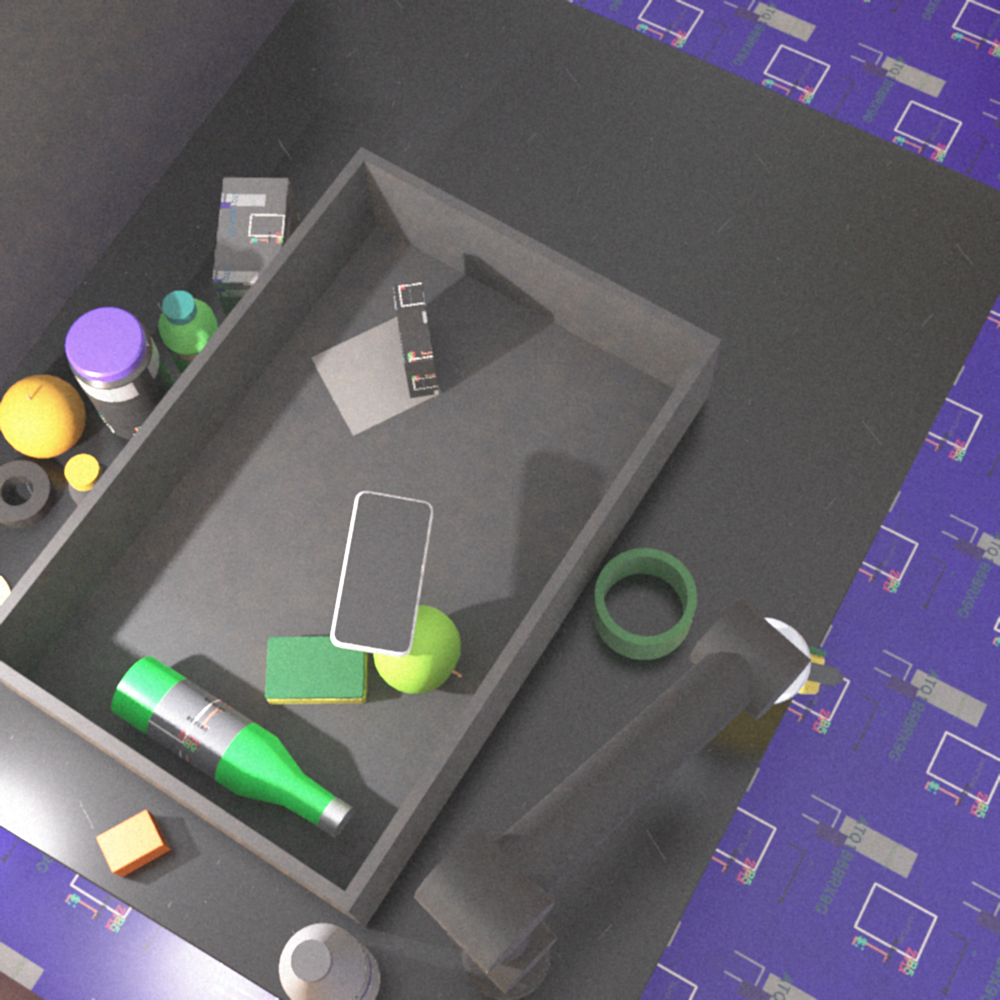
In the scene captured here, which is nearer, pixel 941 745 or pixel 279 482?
pixel 279 482

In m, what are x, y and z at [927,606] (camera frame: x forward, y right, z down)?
(2.207, 0.627, 0.156)

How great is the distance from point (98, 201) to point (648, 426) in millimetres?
689

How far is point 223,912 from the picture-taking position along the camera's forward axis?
1.31 m

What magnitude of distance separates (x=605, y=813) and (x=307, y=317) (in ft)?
2.47

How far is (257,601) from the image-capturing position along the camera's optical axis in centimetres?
141.4

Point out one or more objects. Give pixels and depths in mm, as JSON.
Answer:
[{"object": "bottle", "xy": [185, 327], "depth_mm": 1412}, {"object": "box", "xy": [415, 340], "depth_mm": 1422}]

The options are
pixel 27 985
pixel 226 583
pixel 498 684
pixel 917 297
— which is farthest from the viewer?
pixel 27 985

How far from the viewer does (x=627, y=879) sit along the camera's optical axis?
1314 millimetres

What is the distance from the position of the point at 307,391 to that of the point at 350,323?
0.09 m

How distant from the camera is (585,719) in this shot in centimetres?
136.8

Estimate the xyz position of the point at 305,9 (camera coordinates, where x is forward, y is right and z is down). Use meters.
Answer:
(1.672, -0.216, -0.546)

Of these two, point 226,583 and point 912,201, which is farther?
point 912,201

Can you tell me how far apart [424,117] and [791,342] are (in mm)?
464

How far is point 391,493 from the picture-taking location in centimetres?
145.1

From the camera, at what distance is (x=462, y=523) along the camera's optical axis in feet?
4.72

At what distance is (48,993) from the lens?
2.04 metres

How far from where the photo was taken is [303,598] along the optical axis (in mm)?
1414
